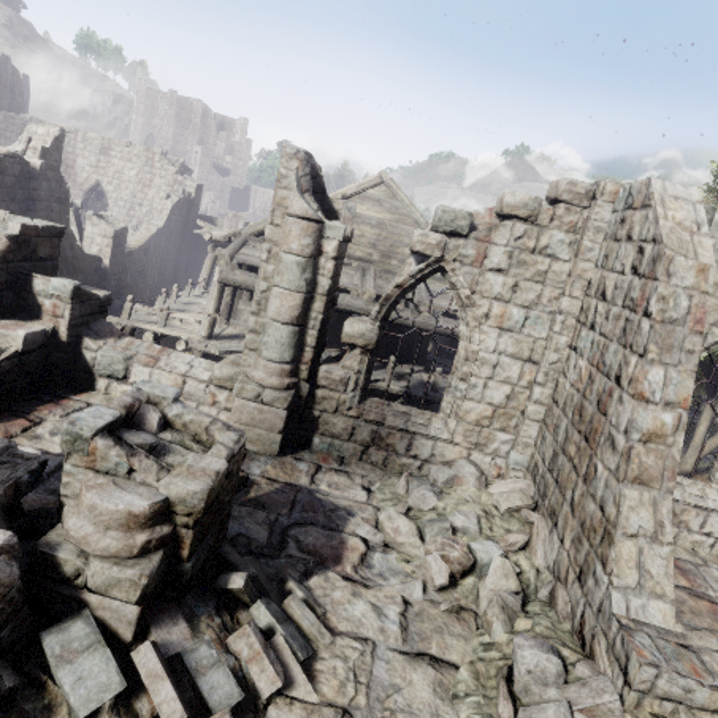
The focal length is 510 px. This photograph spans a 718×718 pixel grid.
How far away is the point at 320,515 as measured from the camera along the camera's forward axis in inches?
312

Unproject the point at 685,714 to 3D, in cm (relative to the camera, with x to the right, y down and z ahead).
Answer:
(307, 332, 492)

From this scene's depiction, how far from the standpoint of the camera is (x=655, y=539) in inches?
236

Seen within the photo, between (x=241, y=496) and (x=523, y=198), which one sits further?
(x=523, y=198)

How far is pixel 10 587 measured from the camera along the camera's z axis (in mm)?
3791

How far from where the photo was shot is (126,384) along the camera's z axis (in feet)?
33.1

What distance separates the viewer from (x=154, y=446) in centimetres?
503

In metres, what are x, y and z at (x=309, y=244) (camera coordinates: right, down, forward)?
(-0.85, -1.97, 8.63)

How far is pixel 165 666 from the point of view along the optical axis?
4.28 m

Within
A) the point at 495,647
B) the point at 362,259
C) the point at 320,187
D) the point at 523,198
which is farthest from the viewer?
the point at 362,259

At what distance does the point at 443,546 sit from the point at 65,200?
1987 centimetres

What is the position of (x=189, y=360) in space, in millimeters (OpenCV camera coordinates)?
(-3472, 14, 10367)

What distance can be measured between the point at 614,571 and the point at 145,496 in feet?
16.5

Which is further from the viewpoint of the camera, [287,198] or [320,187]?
[320,187]

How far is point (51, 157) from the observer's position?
17.7m

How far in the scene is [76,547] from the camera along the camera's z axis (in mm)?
4326

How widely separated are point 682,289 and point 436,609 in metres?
5.08

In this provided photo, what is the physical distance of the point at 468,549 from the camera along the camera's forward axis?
734cm

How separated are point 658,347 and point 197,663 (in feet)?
19.9

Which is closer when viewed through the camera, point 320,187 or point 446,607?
point 446,607

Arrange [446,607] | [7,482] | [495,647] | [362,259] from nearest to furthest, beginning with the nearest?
[7,482] < [495,647] < [446,607] < [362,259]

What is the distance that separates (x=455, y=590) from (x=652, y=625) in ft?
7.72

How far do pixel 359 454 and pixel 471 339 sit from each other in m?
3.10
